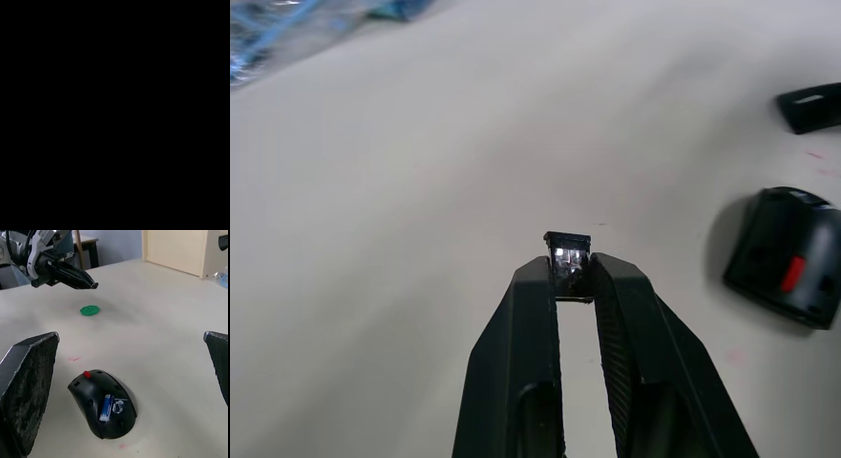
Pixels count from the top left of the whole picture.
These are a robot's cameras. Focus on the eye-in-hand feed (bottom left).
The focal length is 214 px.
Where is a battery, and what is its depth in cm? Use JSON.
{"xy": [107, 408], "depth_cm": 24.6}
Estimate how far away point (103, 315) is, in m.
0.50
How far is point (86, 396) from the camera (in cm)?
26.3
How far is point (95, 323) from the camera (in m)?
0.47
